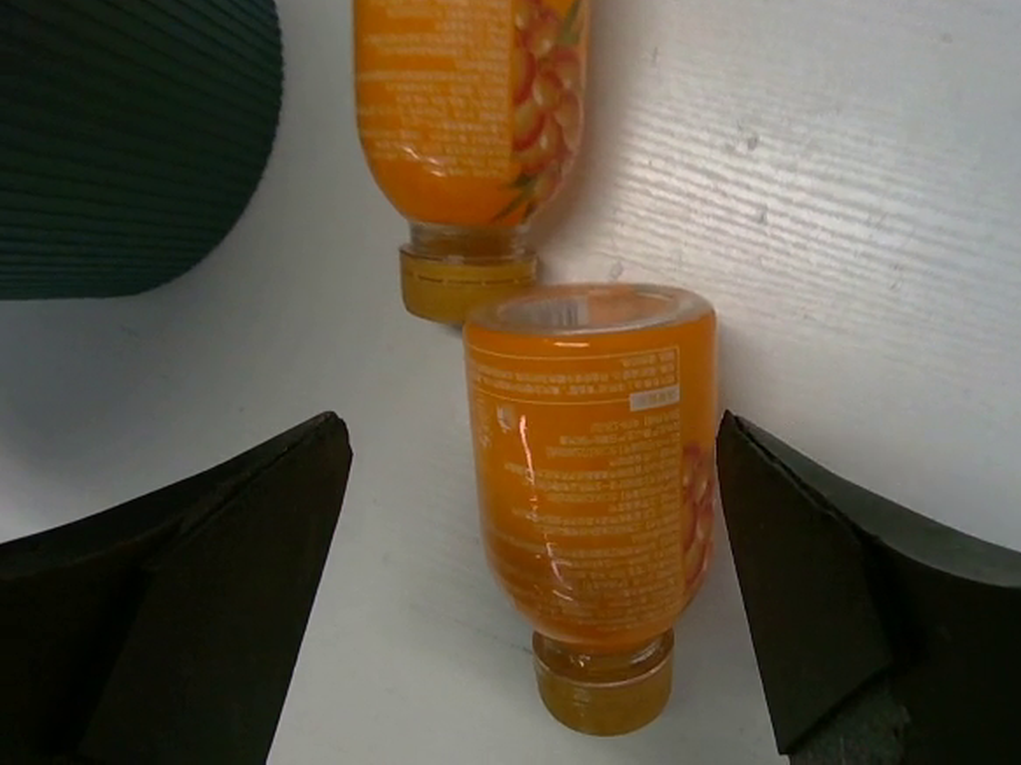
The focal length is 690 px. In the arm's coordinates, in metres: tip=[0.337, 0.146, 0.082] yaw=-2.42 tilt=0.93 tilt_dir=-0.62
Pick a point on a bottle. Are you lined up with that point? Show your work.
Bottle: pixel (468, 11)
Spot straight below the gripper: (533, 430)
Error right in the picture ≈ -0.019 m
Error up in the picture ≈ 0.098 m
Picture right, in the arm's axes = (cos(yaw), sin(yaw)) = (cos(-2.42), sin(-2.42)) = (-0.751, -0.661)
Picture up, in the arm's axes = (-sin(yaw), cos(yaw)) = (0.661, -0.751)
Move = error right * picture right + error up * picture up = -0.019 * (-0.751, -0.661) + 0.098 * (0.661, -0.751) = (0.079, -0.061) m
Target = tip + move = (0.337, 0.146) + (0.079, -0.061) = (0.416, 0.085) m
Distance to move = sqrt(0.079^2 + (-0.061)^2) = 0.100 m
Lined up (within 0.02 m)? 0.100 >= 0.02, so no
